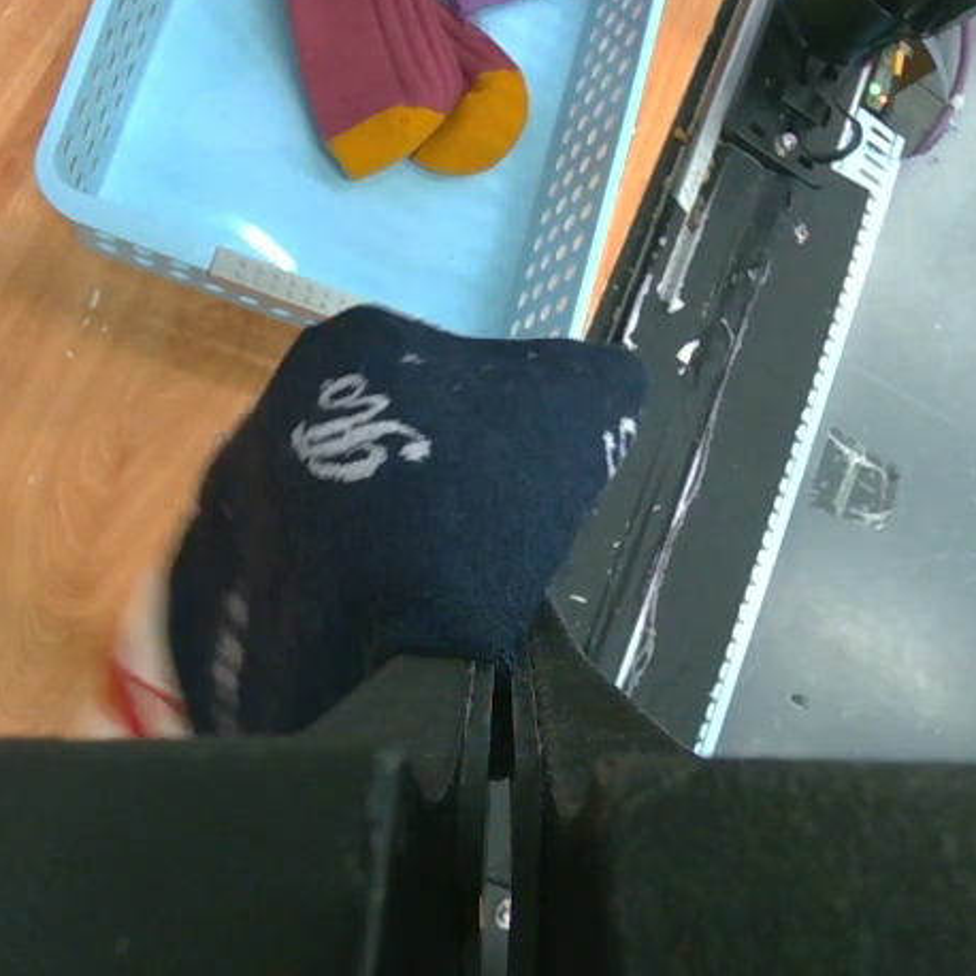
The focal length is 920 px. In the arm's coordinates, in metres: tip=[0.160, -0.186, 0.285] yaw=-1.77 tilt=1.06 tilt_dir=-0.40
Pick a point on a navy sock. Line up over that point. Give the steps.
Navy sock: pixel (403, 486)
Going straight down, the gripper lands at: (292, 600)
Gap right in the image ≈ -0.024 m (measured parallel to the ground, though from here the point appears right of the landing spot)
Gap up in the image ≈ 0.012 m
Image right, in the arm's axes = (cos(yaw), sin(yaw)) = (cos(-1.77), sin(-1.77)) = (-0.198, -0.980)
Image up, in the arm's axes = (-sin(yaw), cos(yaw)) = (0.980, -0.198)
Move = gap right · image right + gap up · image up = -0.024 · (-0.198, -0.980) + 0.012 · (0.980, -0.198) = (0.017, 0.021) m
Goal = tip + move = (0.160, -0.186) + (0.017, 0.021) = (0.177, -0.165) m
Length of the move = √(0.017² + 0.021²) = 0.027 m
Lined up already (within 0.02 m)? 0.027 ≥ 0.02, so no
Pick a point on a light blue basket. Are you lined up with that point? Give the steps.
Light blue basket: pixel (160, 148)
Going straight down, the gripper lands at: (292, 600)
Gap right in the image ≈ -0.070 m
Gap up in the image ≈ 0.196 m
Image right, in the arm's axes = (cos(yaw), sin(yaw)) = (cos(-1.77), sin(-1.77)) = (-0.198, -0.980)
Image up, in the arm's axes = (-sin(yaw), cos(yaw)) = (0.980, -0.198)
Move = gap right · image right + gap up · image up = -0.070 · (-0.198, -0.980) + 0.196 · (0.980, -0.198) = (0.206, 0.030) m
Goal = tip + move = (0.160, -0.186) + (0.206, 0.030) = (0.366, -0.156) m
Length of the move = √(0.206² + 0.030²) = 0.208 m
Lined up (within 0.02 m)? 0.208 ≥ 0.02, so no
